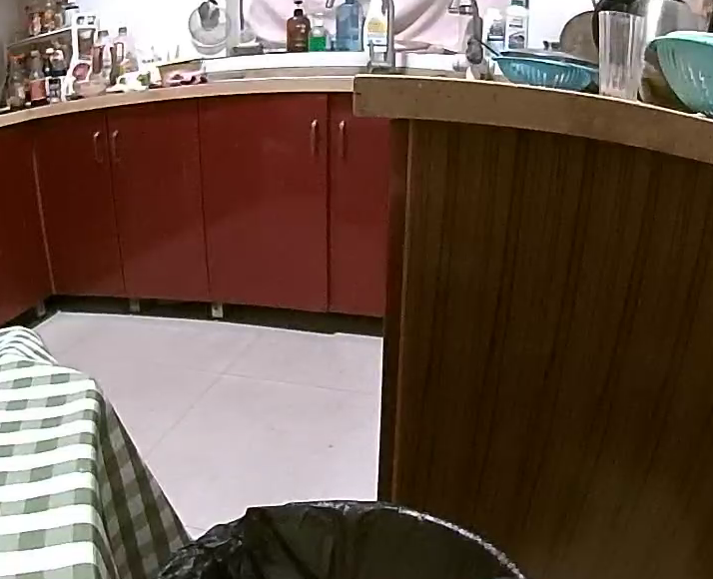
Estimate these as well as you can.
Distance of the surface at (x=472, y=246) from the lens, in centimetres? 56 cm
The surface at (x=155, y=8) — depth, in centimetres? 214 cm
What distance separates the surface at (x=702, y=22) from the surface at (x=133, y=256), in centimetres? 172 cm
Give me the range from the camera to the surface at (x=702, y=22). I need it in centimetres. 90 cm
what is the distance from camera to the surface at (x=133, y=256) minus the distance to the surface at (x=677, y=461)
I need it in centimetres. 137 cm
Find the depth of the surface at (x=327, y=265). I need it in centimetres. 179 cm
Please report the distance between the lens and the surface at (x=564, y=38). I need it in centimetres. 181 cm
Compute the norm of the vector from the surface at (x=564, y=38) to the surface at (x=677, y=461). I need it in centimetres. 164 cm
